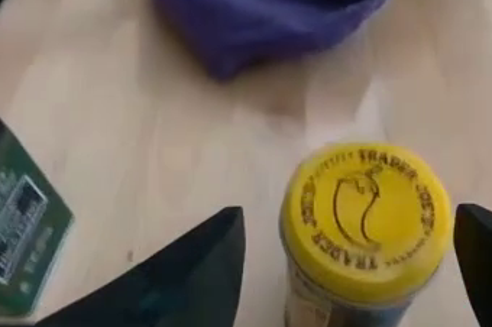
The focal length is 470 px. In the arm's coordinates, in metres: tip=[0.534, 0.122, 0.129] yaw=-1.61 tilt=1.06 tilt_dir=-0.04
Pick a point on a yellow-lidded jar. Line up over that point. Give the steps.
Yellow-lidded jar: at (366, 209)
Where the gripper would land: (340, 270)
Gap right in the image ≈ 0.008 m
Gap up in the image ≈ 0.017 m
Image right, in the arm's axes = (cos(yaw), sin(yaw)) = (cos(-1.61), sin(-1.61)) = (-0.039, -0.999)
Image up, in the arm's axes = (-sin(yaw), cos(yaw)) = (0.999, -0.039)
Move = gap right · image right + gap up · image up = 0.008 · (-0.039, -0.999) + 0.017 · (0.999, -0.039) = (0.017, -0.009) m
Target = tip + move = (0.534, 0.122) + (0.017, -0.009) = (0.551, 0.113) m
Length of the move = √(0.017² + (-0.009)²) = 0.019 m
Lined up before moving (within 0.02 m)? 0.019 < 0.02, so yes
